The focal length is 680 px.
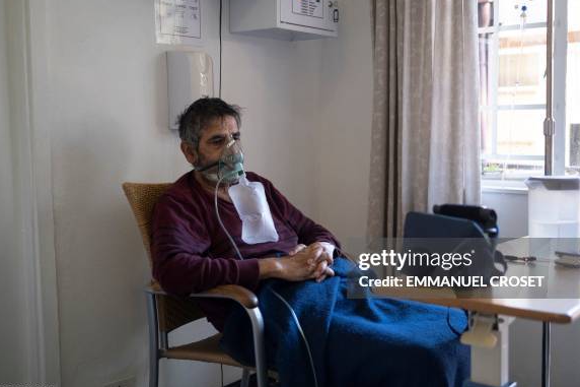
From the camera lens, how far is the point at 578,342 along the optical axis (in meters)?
2.54

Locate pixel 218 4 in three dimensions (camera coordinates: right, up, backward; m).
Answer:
(-0.28, 0.73, -2.64)

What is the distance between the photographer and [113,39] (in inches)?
88.7

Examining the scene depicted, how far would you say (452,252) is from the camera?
4.88ft

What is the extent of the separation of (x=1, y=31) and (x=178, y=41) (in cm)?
66

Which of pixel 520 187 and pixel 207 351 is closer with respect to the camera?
pixel 207 351

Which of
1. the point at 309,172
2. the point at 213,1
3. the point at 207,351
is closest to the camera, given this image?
the point at 207,351

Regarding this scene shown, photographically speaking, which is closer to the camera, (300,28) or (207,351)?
(207,351)

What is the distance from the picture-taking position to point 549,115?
7.90 feet

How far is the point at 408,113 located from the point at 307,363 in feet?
4.20

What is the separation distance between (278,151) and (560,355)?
1.40m

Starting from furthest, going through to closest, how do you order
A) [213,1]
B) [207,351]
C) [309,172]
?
1. [309,172]
2. [213,1]
3. [207,351]

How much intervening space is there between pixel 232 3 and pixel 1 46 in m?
0.97

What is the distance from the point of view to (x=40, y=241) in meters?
2.06

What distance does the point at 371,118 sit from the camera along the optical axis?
2993 mm

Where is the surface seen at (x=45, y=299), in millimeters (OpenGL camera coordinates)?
(-755, -325, -2081)

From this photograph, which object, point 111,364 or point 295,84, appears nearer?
point 111,364

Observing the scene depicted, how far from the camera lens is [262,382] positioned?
1.86 meters

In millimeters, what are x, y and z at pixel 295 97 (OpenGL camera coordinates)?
(25, 435, -3052)

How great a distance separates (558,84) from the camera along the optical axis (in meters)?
2.58

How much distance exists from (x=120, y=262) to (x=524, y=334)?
5.21 feet

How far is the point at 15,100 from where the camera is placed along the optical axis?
203 cm

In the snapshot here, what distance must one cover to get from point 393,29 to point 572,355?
144 cm
